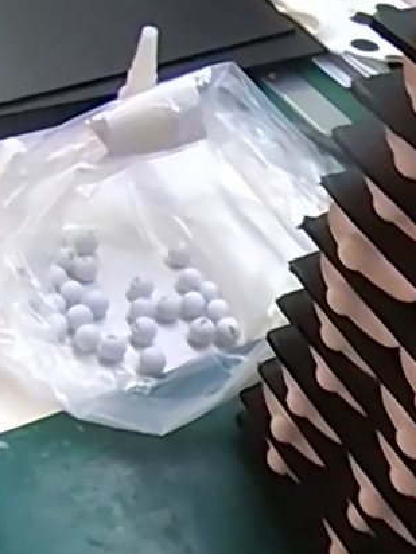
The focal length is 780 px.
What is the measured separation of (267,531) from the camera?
436 mm

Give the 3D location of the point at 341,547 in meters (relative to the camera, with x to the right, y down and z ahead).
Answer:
(0.068, 0.140, 0.415)

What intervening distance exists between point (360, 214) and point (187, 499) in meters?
0.20

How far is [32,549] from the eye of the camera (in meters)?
0.40

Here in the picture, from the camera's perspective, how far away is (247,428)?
0.48 m

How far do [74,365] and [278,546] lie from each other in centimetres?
16.3

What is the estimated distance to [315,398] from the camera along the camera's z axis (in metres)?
0.40

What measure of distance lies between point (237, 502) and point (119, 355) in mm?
115

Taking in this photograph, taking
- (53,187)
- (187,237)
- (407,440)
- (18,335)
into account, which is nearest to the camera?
(407,440)

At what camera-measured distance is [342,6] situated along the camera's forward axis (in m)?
0.85

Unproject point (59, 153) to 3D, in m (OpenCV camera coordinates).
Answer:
(-0.095, -0.079, 0.492)

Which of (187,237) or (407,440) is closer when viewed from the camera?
(407,440)

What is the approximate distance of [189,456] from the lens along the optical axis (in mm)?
460

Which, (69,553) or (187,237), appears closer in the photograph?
(69,553)

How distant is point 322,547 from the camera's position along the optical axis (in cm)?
41.7

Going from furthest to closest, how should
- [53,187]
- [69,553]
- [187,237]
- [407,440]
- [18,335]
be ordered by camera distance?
[187,237] → [53,187] → [18,335] → [69,553] → [407,440]

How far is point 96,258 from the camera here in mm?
545

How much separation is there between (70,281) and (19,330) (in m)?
0.07

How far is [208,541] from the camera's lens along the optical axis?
429 millimetres

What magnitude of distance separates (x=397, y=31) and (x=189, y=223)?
0.972 feet

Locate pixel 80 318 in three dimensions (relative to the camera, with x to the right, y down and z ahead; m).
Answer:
(-0.083, 0.026, 0.500)

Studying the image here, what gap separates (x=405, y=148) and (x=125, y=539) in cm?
24.9

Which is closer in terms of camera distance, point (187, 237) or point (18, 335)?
point (18, 335)
